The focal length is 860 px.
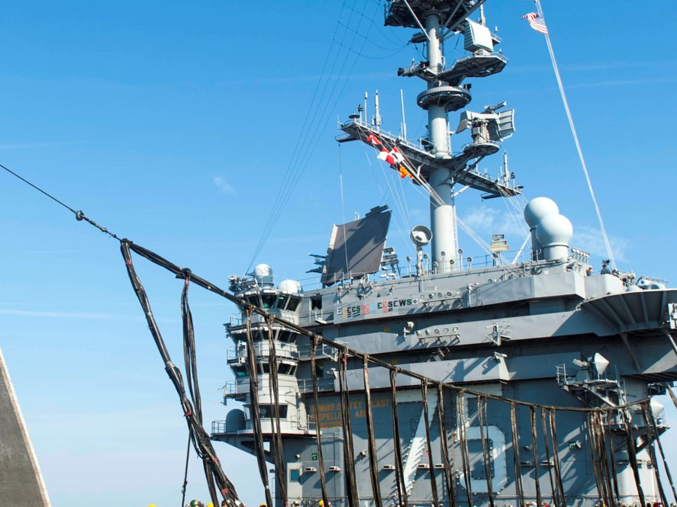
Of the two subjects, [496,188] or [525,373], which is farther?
[496,188]

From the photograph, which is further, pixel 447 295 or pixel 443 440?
pixel 447 295

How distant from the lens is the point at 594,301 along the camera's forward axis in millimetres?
36100

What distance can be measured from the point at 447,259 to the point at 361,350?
6.22m

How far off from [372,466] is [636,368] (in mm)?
27348

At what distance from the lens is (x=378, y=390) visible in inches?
1626

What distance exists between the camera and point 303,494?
43176 mm

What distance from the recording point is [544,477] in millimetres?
37553

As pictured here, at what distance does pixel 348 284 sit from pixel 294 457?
950 centimetres

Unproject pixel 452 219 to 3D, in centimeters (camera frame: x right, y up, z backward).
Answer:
(581, 168, -4460)

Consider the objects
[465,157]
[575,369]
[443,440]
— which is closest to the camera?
[443,440]

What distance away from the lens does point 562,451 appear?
37202mm

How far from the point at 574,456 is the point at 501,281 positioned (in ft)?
26.9

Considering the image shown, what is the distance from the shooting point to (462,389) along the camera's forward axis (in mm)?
16141

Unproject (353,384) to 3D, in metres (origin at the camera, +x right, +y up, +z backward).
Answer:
(0.75, -6.53, -42.56)

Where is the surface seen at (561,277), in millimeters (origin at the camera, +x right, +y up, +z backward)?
(9606, -1089, -37615)

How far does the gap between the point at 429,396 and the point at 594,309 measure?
9.26 meters

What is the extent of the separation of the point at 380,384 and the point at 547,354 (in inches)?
310

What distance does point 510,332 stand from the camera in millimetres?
38390

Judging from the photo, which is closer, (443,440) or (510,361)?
(443,440)

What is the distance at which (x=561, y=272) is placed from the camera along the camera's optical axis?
37784 mm

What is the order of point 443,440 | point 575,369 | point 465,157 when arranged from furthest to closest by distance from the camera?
point 465,157 → point 575,369 → point 443,440

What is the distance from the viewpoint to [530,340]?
3843 cm
